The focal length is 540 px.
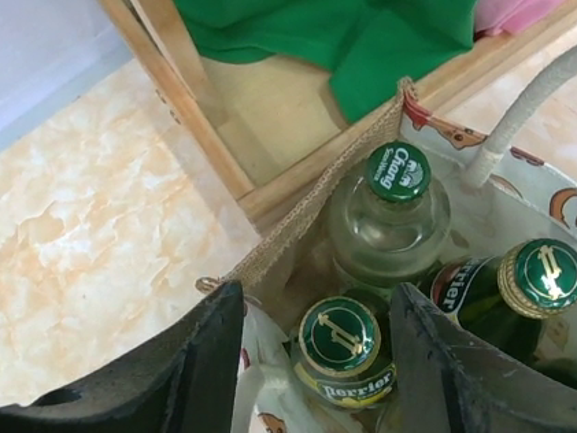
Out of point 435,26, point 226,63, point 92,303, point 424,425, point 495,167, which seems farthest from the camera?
point 226,63

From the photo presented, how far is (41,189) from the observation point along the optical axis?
0.425m

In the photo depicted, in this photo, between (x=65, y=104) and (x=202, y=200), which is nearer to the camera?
(x=202, y=200)

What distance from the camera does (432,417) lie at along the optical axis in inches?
3.70

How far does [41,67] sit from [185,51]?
19.2cm

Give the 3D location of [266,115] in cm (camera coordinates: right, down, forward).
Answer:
(-1.6, -7.7, 41.5)

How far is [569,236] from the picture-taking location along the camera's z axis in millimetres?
248

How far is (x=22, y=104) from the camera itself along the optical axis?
0.457 m

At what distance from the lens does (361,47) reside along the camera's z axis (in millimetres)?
388

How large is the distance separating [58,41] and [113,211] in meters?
0.154

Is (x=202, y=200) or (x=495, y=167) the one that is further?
(x=202, y=200)

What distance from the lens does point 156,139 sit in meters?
0.426

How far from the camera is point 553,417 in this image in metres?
0.060

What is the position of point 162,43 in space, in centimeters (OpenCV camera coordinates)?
(-7.3, -10.0, 31.5)

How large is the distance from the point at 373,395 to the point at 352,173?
0.339 feet

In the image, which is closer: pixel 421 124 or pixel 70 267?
pixel 421 124

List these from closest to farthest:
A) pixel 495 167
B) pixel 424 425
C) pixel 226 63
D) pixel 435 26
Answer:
1. pixel 424 425
2. pixel 495 167
3. pixel 435 26
4. pixel 226 63

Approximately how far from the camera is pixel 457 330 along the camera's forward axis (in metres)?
0.107

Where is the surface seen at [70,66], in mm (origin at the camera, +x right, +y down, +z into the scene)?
(-184, -127, 463)

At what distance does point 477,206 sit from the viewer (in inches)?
11.16

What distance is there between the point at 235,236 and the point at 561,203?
0.743ft

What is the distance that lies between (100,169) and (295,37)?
0.181m

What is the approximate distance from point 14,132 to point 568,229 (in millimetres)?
416
